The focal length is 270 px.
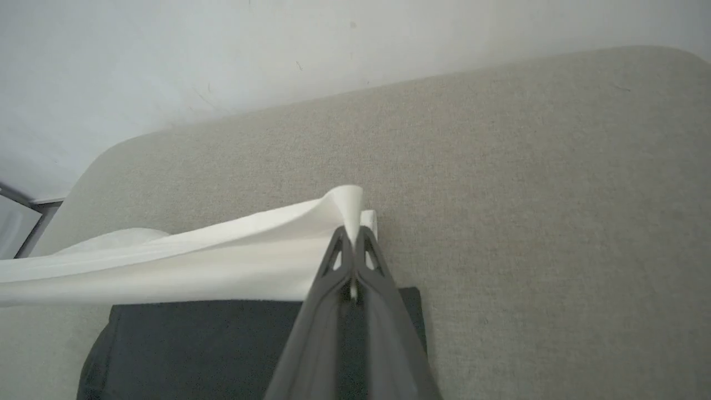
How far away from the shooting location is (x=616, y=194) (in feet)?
0.74

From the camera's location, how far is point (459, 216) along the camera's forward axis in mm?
249

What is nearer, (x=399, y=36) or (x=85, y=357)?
(x=85, y=357)

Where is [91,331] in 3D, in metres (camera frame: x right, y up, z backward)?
(-0.308, -0.157, -0.311)

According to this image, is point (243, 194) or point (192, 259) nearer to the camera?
point (192, 259)

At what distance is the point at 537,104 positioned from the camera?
30.3 cm

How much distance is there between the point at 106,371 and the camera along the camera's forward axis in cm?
25.0

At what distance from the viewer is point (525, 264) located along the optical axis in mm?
214

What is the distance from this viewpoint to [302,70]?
0.53 m

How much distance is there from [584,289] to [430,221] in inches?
4.86

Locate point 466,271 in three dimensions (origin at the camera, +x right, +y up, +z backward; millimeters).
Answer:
(93, -60, -223)

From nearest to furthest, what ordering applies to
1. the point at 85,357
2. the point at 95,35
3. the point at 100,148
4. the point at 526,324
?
the point at 526,324 < the point at 85,357 < the point at 95,35 < the point at 100,148

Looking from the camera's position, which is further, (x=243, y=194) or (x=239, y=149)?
(x=239, y=149)

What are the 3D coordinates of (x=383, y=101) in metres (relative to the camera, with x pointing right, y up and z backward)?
(0.043, 0.136, -0.383)

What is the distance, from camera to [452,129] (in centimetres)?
31.2

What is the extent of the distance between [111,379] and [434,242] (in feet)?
1.06

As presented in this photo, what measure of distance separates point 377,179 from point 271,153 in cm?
16.6

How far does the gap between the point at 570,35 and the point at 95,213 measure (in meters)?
0.82

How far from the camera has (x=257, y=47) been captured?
50.3 centimetres

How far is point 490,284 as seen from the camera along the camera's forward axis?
214 millimetres

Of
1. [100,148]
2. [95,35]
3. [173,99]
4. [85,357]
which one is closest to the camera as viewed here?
[85,357]

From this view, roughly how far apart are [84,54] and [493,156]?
806 mm

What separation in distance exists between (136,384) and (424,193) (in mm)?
314
